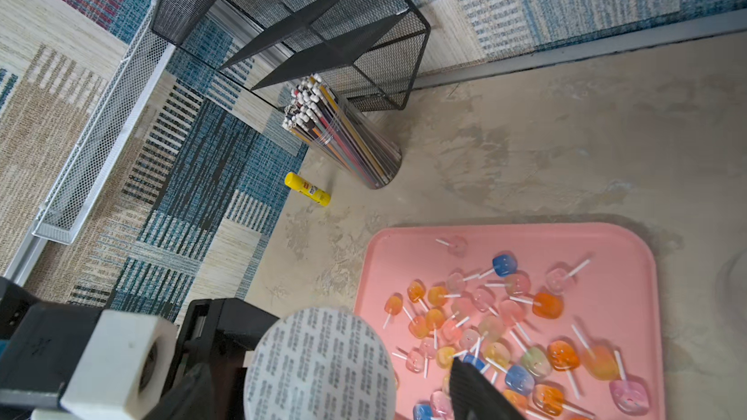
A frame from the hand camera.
**distance from fingertips to the white lid, in cm? Tell me briefly.**
About 0.6 cm straight-line.

**I need to line up with the pink tray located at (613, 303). How far sideways, in cm? Answer in a sentence.**
It comes to 23.5 cm to the right.

**What is the depth value of the pink tray, in cm? Tell me briefly.**
Approximately 25.6 cm.

